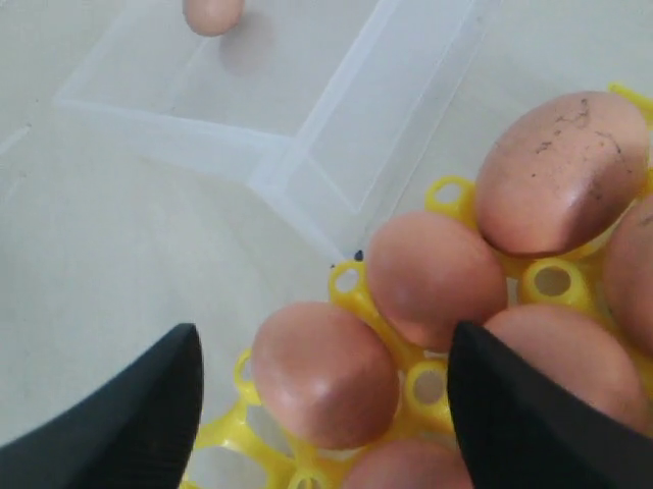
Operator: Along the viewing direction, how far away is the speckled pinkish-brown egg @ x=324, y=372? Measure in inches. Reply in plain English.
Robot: About 5.9 inches.
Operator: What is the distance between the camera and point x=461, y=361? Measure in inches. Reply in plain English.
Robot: About 4.2 inches from the camera.
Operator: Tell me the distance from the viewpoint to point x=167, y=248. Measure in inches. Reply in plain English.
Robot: 12.4 inches or so.
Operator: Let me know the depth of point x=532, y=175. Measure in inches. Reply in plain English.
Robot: Somewhere near 5.8 inches.
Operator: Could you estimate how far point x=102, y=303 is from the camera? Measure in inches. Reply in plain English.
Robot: It's roughly 12.5 inches from the lens.
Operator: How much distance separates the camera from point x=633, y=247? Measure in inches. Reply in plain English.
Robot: Maybe 5.0 inches.
